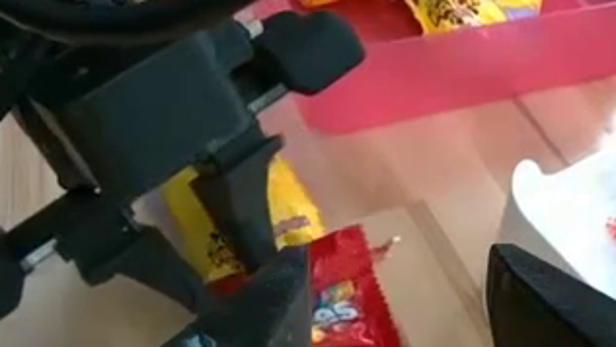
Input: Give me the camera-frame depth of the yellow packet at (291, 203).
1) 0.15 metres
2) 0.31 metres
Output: 2
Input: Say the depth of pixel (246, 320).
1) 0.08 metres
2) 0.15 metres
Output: 1
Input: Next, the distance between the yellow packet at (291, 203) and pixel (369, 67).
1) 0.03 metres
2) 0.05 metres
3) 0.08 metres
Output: 3
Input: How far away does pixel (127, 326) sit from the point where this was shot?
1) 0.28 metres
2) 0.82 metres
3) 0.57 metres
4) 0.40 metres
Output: 1
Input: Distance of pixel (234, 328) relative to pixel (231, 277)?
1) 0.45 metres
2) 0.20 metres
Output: 2
